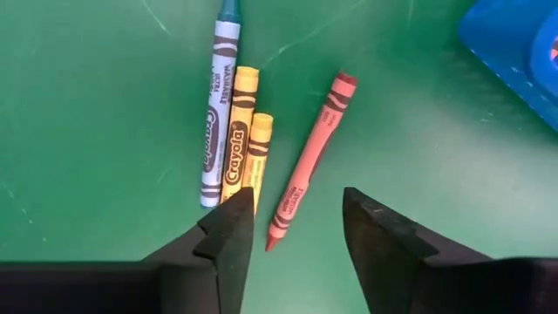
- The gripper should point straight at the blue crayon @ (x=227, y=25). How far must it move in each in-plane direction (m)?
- Lining up the fingers on the blue crayon @ (x=227, y=25) means moving them 0.028 meters left and 0.063 meters up.
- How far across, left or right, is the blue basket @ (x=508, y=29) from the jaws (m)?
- To be in line with the blue basket, the fingertips should slide 0.049 meters right.
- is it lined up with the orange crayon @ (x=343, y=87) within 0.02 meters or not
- no
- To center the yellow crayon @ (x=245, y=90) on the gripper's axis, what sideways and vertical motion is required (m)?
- For a straight-on approach to the yellow crayon @ (x=245, y=90), shift the end effector 0.023 meters left and 0.041 meters up.
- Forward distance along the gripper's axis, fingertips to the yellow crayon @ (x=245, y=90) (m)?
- Ignoring sideways offset, the yellow crayon @ (x=245, y=90) is ahead of the fingertips along the tool axis by 0.014 meters.
